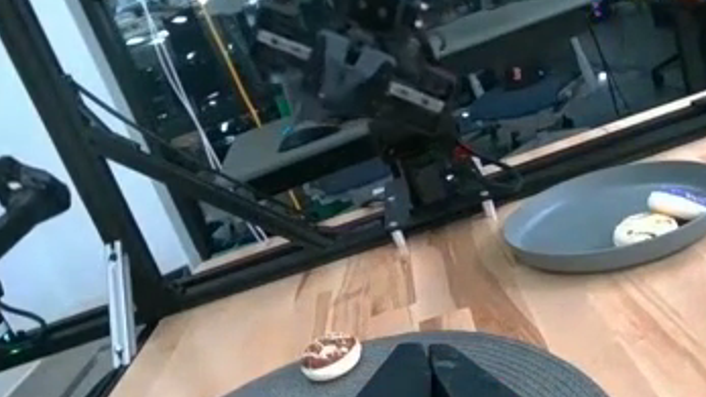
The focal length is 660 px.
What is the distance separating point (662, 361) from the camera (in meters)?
0.38

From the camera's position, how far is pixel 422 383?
0.09 metres

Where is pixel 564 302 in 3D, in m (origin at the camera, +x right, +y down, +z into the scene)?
(0.159, 0.078, 0.487)

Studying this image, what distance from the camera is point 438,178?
753mm

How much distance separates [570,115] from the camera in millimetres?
3420

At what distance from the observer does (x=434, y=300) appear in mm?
570

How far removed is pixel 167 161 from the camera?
2.552ft

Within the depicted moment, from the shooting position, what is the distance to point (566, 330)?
44.8 centimetres

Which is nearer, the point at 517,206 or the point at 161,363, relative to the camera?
the point at 161,363

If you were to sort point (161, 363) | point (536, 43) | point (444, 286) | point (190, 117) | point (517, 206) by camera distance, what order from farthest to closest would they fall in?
point (190, 117), point (536, 43), point (517, 206), point (161, 363), point (444, 286)

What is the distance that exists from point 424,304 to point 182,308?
1.143 ft

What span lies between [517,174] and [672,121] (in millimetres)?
192

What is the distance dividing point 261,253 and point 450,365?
0.75m

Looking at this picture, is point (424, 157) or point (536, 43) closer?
point (424, 157)

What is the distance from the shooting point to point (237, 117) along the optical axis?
3.96 metres

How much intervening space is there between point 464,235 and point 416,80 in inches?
7.38

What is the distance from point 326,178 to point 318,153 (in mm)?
53

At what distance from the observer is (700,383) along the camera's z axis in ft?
1.15

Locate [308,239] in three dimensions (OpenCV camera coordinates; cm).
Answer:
(-5.2, 4.9, 77.7)

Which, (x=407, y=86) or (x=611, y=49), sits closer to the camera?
(x=407, y=86)

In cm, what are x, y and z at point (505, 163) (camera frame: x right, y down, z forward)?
(19.6, -4.3, 85.0)

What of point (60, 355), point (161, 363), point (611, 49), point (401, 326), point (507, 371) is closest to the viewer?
point (507, 371)

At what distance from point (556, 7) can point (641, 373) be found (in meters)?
1.01
